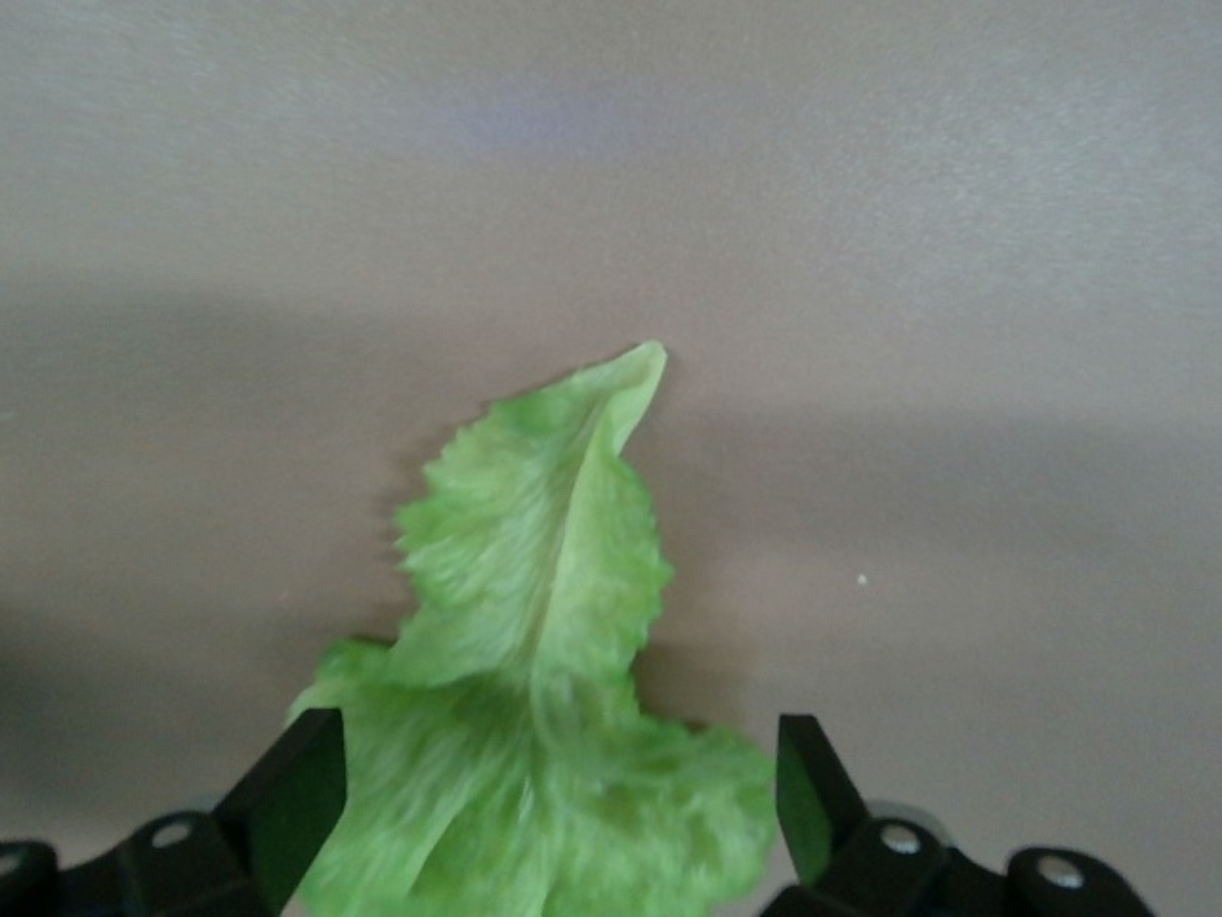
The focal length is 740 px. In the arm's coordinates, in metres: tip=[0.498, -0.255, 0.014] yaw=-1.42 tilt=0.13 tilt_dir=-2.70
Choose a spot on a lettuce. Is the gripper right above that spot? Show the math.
Lettuce: pixel (516, 788)
Where the gripper would land: (566, 727)
Offset right in the picture ≈ -0.013 m
Offset up in the picture ≈ -0.021 m
Picture right, in the arm's axes = (cos(yaw), sin(yaw)) = (cos(-1.42), sin(-1.42)) = (0.150, -0.989)
Picture up, in the arm's axes = (-sin(yaw), cos(yaw)) = (0.989, 0.150)
Move = offset right × picture right + offset up × picture up = -0.013 × (0.150, -0.989) + (-0.021) × (0.989, 0.150) = (-0.023, 0.010) m
Target = tip + move = (0.498, -0.255) + (-0.023, 0.010) = (0.475, -0.245) m
Length of the move = √((-0.023)² + 0.010²) = 0.025 m
Lined up (within 0.02 m)? 0.025 ≥ 0.02, so no
